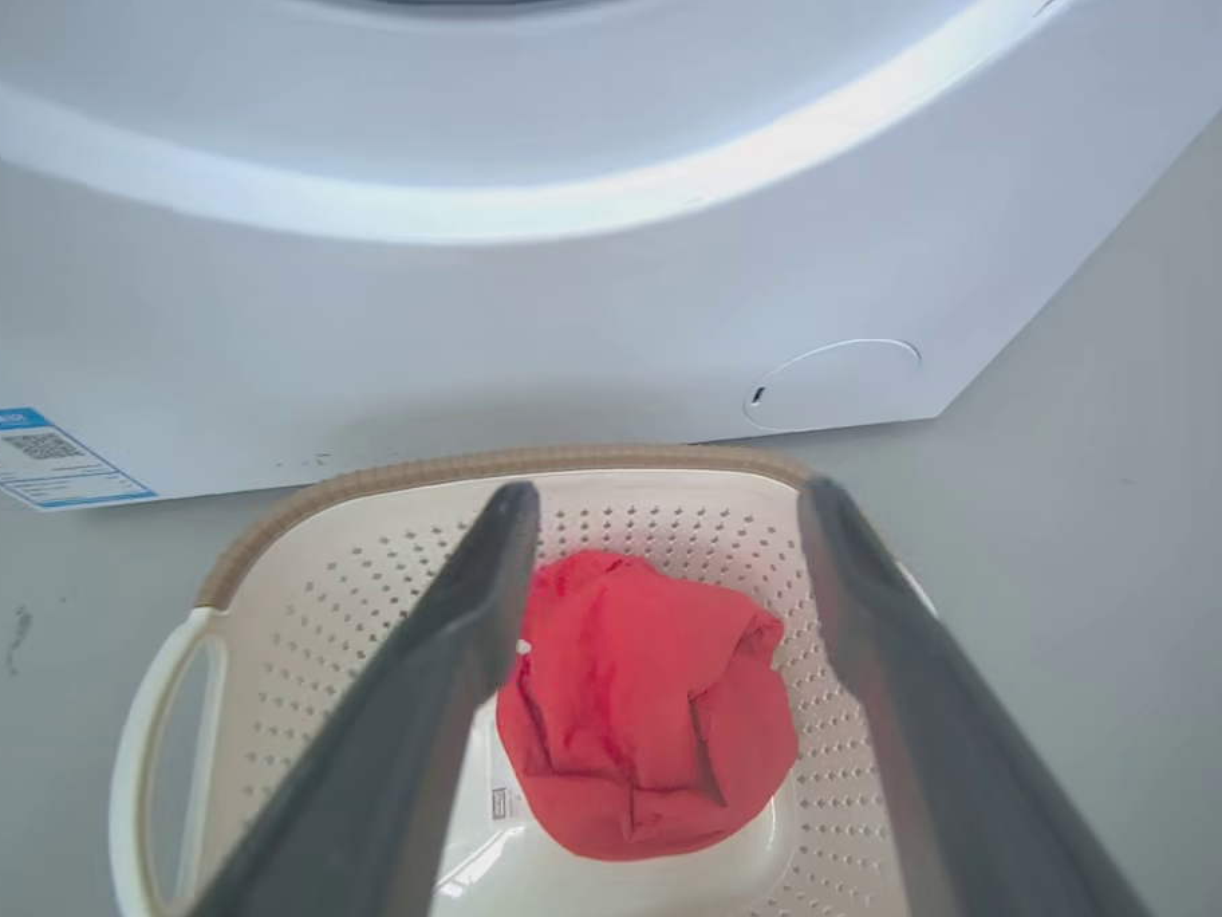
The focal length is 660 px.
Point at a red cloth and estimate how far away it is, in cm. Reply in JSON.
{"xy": [642, 701], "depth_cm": 32.5}
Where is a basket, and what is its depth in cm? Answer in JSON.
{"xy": [785, 896], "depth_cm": 33.7}
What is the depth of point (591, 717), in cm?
33.3
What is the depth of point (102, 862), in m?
0.344
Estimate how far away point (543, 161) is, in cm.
26.1
